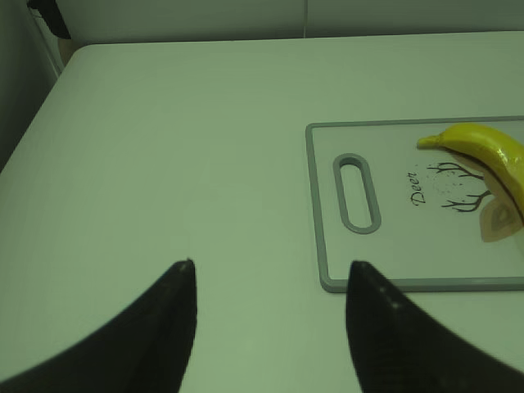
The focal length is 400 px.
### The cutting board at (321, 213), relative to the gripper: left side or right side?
The cutting board at (321, 213)? right.

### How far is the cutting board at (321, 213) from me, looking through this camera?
430 millimetres, roughly.

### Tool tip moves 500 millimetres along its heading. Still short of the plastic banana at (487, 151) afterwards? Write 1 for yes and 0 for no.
0

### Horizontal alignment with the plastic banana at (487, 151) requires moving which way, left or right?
Right, that's it.

